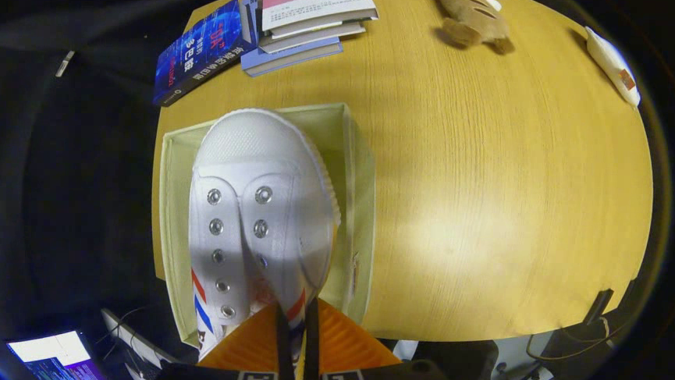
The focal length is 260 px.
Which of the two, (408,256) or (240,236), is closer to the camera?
(240,236)

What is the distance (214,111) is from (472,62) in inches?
17.68

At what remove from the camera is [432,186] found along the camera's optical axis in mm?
326

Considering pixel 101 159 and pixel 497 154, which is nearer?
pixel 497 154

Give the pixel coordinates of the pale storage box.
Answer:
(360, 171)

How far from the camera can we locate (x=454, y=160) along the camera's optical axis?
319 mm

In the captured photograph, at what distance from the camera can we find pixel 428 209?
12.87 inches

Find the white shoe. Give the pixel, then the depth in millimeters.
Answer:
[254,225], 111 millimeters

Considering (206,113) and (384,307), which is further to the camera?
(206,113)

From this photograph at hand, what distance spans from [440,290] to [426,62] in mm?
378

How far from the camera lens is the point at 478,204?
1.013 feet

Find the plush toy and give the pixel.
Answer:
(470, 10)

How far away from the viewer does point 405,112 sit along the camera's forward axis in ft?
1.096

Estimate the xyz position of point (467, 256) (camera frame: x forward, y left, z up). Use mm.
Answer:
(311, -182, -100)

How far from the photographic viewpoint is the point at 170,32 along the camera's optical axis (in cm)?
58.0

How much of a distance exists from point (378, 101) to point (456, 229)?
0.226 meters

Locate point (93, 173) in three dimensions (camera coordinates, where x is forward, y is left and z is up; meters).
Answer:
(0.519, 0.741, 0.076)

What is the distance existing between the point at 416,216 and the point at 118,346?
1.095 metres

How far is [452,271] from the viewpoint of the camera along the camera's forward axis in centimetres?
31.6

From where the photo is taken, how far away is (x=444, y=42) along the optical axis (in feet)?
1.036

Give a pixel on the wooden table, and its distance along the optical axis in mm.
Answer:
(481, 186), 308 mm

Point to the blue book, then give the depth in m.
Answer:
(200, 54), 0.357 m
